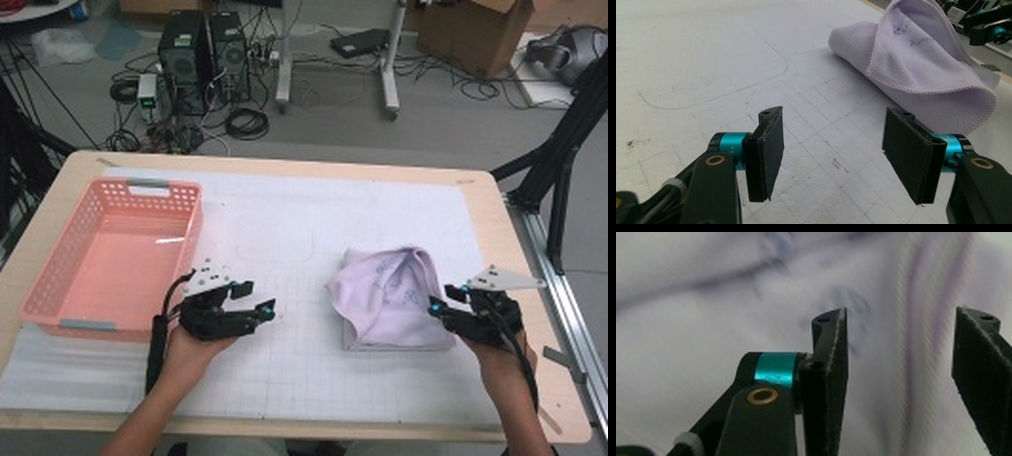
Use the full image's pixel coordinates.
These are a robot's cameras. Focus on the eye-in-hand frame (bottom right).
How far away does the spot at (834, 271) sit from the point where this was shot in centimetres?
20.8 cm
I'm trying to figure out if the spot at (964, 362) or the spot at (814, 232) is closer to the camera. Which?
The spot at (964, 362)
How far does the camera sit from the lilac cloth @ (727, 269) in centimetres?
21.6 cm
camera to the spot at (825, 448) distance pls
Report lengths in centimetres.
7.8 cm
